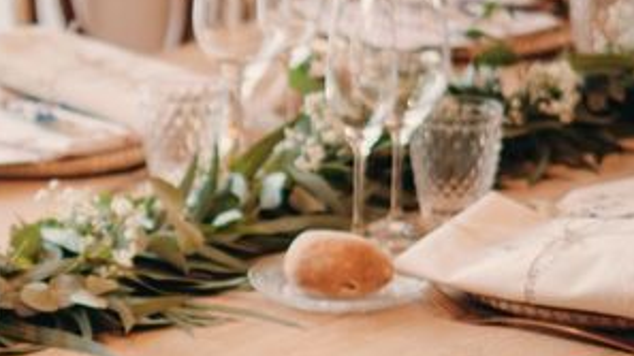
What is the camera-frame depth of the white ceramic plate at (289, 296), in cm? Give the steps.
Edges: (247, 273), (419, 298)
Actual size across the view ≈ 12.6 cm
Apparent size = √((419 − 247)² + (298 − 273)²) = 174 px
Focal length ≈ 3070 px
Distance = focal length × actual size / apparent size = 3070 × 12.6 / 174 = 222.3 cm
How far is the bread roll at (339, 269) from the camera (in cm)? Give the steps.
Edges: (283, 265), (394, 265)
Actual size across the view ≈ 8.0 cm
Apparent size = 394 − 283 = 111 px
Distance = focal length × actual size / apparent size = 3070 × 8.0 / 111 = 221.3 cm
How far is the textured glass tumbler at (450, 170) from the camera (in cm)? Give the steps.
Edges: (447, 95), (447, 219)
Actual size across the view ≈ 9.6 cm
Apparent size = 219 − 95 = 124 px
Distance = focal length × actual size / apparent size = 3070 × 9.6 / 124 = 237.7 cm
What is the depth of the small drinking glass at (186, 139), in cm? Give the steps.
Edges: (179, 83), (179, 186)
Actual size across the view ≈ 8.3 cm
Apparent size = 186 − 83 = 103 px
Distance = focal length × actual size / apparent size = 3070 × 8.3 / 103 = 247.4 cm
